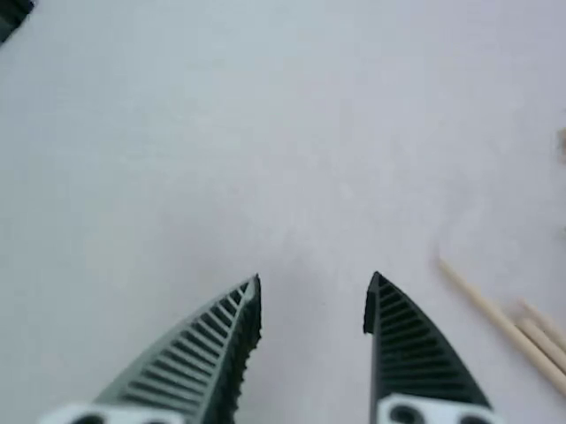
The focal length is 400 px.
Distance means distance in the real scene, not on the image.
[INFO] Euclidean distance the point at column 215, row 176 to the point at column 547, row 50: 186 mm
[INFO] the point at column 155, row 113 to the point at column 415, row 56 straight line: 160 mm
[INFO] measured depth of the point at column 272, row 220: 211 mm
